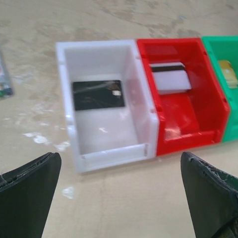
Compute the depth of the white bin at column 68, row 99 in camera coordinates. 27.4cm
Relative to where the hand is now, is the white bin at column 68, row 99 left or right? Left
